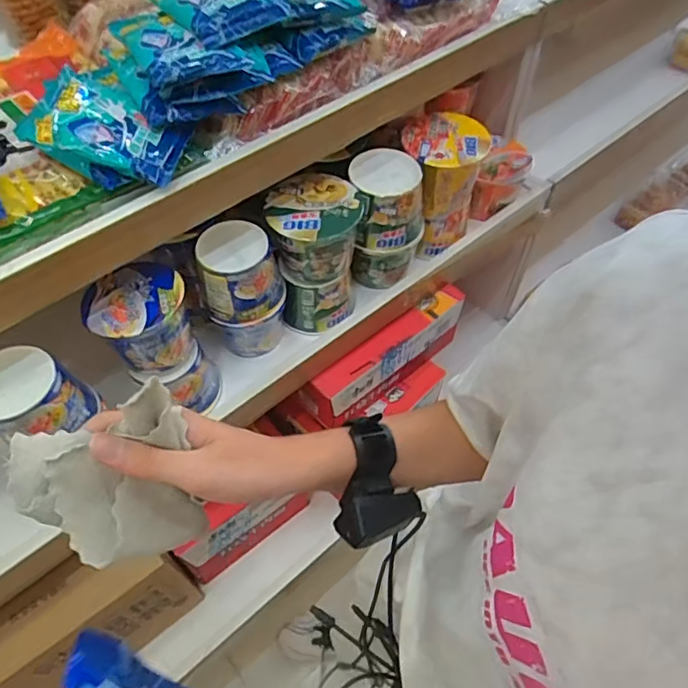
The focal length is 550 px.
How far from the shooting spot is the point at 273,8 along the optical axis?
0.71 meters

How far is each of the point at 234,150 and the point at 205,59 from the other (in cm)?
11.0

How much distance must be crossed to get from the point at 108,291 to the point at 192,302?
18.3cm

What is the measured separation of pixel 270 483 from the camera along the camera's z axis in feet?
1.22

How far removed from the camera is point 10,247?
0.62 m

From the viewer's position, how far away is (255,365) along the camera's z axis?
91.9 centimetres

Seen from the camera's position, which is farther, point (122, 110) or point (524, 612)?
point (122, 110)

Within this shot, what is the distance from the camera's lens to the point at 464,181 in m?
0.92

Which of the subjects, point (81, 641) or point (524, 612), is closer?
point (524, 612)

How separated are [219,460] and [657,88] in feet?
4.83

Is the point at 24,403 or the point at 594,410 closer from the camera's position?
the point at 594,410

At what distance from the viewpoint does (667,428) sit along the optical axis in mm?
221

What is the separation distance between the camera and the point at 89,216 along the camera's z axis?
0.66 m

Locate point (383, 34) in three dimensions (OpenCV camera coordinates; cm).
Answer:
(5.8, -45.7, 80.8)

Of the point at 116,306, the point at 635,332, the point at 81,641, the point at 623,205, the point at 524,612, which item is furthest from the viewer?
the point at 623,205

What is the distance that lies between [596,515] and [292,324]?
0.74m

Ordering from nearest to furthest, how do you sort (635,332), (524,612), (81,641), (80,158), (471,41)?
(635,332), (524,612), (81,641), (80,158), (471,41)

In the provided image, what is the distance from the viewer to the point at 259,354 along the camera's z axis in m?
0.93

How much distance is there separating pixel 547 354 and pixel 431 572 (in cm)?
29.0

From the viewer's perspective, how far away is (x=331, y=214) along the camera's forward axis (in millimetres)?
808

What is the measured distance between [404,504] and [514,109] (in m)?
0.99

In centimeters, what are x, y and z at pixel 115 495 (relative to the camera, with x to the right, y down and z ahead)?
(-14.7, 9.7, 35.1)

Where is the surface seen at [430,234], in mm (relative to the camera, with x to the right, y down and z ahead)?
(160, -203, 1016)
